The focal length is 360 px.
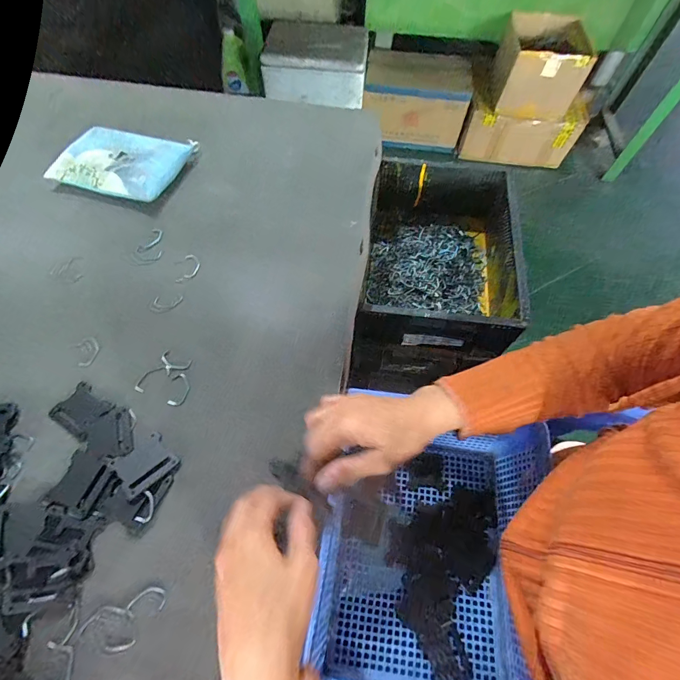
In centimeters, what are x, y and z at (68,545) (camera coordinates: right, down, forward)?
(-22.9, 17.3, 30.0)

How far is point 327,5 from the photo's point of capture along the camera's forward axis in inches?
51.89

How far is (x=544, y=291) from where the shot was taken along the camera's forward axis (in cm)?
134.6

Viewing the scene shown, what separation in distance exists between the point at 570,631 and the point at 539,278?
53.41 inches

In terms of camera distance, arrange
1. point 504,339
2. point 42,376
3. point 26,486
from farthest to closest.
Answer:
point 504,339, point 42,376, point 26,486

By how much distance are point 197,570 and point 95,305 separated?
313 mm

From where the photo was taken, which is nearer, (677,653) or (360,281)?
(677,653)

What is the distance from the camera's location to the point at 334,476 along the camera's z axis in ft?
0.962

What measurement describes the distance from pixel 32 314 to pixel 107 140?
0.276 m

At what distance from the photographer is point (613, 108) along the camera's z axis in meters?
1.774

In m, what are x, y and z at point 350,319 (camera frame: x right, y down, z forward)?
(0.013, -0.025, 0.434)

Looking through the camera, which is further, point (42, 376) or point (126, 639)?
point (42, 376)

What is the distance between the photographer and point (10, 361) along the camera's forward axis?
387 millimetres

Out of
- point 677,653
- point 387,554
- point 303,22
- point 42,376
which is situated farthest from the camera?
point 303,22

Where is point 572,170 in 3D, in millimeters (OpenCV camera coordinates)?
(1091, -795, 1675)

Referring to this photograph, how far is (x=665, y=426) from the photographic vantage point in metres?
0.195

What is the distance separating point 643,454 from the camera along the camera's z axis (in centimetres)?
20.3

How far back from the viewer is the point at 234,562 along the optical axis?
0.753ft

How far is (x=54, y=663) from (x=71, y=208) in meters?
0.508

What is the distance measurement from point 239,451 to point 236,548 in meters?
0.118

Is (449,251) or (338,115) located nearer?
(338,115)

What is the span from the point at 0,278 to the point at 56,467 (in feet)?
0.928

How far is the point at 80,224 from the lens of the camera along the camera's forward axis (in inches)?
18.87
